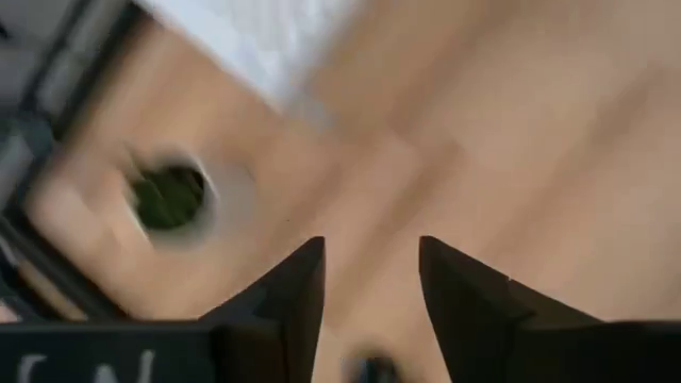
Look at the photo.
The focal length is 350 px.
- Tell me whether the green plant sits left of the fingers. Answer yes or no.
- Yes.
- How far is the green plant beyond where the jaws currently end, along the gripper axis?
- About 15.1 centimetres.
